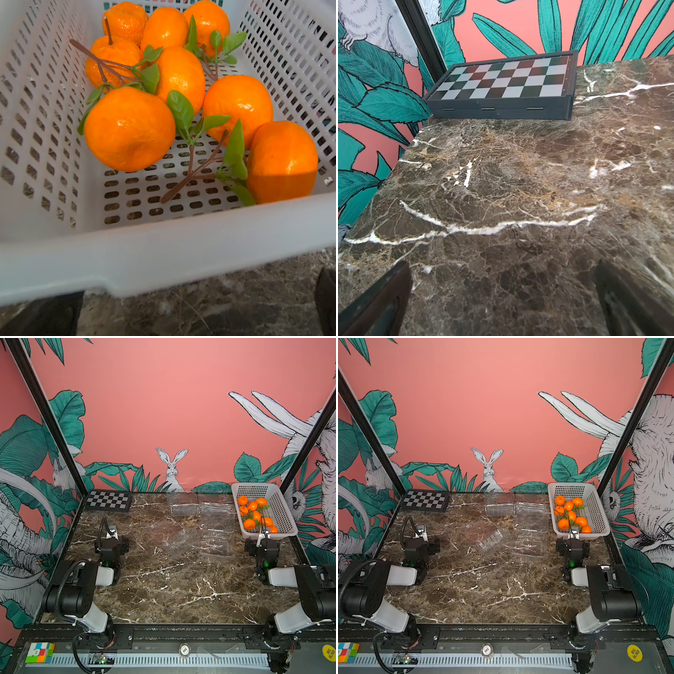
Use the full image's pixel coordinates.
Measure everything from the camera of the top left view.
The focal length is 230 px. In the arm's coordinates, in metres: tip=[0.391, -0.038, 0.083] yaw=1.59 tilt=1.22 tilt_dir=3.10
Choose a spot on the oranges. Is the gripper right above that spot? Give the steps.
Oranges: pixel (130, 129)
Spot straight below the gripper: (200, 280)
Error right in the picture ~ -0.044 m
Error up in the picture ~ 0.074 m
Picture right, in the arm's axes = (cos(yaw), sin(yaw)) = (cos(1.59), sin(1.59)) = (-0.019, 1.000)
Picture up, in the arm's axes = (-sin(yaw), cos(yaw)) = (-1.000, -0.019)
Move = error right * picture right + error up * picture up = -0.044 * (-0.019, 1.000) + 0.074 * (-1.000, -0.019) = (-0.073, -0.045) m
Goal = tip + move = (0.391, -0.038) + (-0.073, -0.045) = (0.318, -0.083) m
Length of the move = sqrt((-0.073)**2 + (-0.045)**2) = 0.086 m
Lined up (within 0.02 m)? 0.086 >= 0.02, so no
